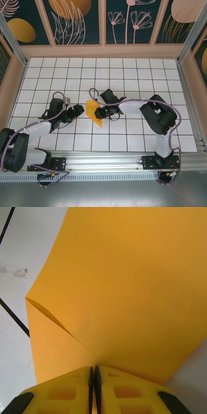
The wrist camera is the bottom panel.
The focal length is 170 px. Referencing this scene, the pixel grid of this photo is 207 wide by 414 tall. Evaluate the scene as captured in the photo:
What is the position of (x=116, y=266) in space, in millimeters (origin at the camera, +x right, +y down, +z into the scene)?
(6, -22, 88)

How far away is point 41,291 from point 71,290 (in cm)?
2.4

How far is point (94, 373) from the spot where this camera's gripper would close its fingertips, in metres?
0.001

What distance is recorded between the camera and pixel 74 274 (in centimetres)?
9.9

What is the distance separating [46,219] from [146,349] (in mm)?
100

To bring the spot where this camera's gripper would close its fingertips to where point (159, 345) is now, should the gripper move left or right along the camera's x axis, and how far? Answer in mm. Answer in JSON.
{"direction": "right", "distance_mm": 30}

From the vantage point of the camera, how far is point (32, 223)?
0.114 meters

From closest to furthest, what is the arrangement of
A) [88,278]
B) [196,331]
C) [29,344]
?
1. [196,331]
2. [88,278]
3. [29,344]

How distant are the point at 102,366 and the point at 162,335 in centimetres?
3.4

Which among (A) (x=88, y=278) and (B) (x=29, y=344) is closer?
(A) (x=88, y=278)

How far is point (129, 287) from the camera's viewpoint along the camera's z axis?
0.279 feet

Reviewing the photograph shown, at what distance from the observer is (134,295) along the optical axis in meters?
0.084

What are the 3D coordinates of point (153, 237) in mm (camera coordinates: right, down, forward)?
(23, -34, 81)

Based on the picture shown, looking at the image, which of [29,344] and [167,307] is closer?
[167,307]

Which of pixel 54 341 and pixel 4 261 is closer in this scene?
pixel 54 341

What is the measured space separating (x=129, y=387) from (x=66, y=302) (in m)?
0.058

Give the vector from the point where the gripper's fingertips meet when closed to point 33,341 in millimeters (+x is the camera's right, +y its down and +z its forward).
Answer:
(-44, -14, 21)

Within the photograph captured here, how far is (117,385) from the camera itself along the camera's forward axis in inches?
2.73

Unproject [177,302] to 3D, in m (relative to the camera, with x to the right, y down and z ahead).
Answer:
(0.032, -0.004, 0.076)

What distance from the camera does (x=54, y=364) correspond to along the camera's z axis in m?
0.105

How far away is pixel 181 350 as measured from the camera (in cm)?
7.6

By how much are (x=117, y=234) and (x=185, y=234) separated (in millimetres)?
31

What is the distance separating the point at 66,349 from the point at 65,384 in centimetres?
3.4

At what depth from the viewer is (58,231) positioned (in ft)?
0.345

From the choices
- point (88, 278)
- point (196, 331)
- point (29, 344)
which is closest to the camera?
point (196, 331)

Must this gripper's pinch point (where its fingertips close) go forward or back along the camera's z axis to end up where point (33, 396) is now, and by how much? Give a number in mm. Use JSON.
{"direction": "back", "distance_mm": 33}

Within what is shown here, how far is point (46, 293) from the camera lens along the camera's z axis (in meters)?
0.108
